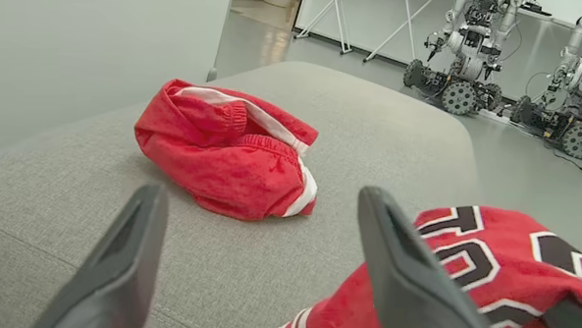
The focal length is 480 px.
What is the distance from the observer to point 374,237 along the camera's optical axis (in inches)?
3.88

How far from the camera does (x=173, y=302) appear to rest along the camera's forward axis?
1.176ft

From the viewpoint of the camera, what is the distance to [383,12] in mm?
4750

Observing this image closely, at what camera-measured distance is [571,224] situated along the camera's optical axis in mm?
2237

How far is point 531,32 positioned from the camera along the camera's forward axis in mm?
4287

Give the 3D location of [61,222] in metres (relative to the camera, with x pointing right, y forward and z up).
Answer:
(-0.200, 0.399, -0.050)

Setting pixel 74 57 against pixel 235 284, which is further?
pixel 74 57

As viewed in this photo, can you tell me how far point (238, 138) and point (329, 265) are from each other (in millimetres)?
152

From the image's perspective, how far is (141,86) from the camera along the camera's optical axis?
1.187 m

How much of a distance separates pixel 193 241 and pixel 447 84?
3.662 m

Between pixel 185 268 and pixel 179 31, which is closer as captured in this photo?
pixel 185 268

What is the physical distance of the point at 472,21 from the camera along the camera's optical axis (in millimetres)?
4052

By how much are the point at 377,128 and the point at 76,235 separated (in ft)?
2.009

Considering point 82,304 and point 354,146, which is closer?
point 82,304

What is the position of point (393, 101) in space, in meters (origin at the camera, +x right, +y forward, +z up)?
(0.240, 1.164, 0.145)

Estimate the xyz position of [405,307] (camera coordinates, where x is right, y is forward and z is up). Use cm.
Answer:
(2.0, 8.2, -2.5)

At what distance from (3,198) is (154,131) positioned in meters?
0.152

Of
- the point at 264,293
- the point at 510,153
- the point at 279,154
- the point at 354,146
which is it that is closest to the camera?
the point at 264,293

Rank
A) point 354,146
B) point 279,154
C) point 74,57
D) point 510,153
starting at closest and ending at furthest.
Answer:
point 279,154 < point 354,146 < point 74,57 < point 510,153

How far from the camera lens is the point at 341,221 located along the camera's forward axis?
0.503m

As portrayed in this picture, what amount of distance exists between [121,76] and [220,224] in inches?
30.71

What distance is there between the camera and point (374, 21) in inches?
189.42

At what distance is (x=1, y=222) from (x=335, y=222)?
31.6 centimetres
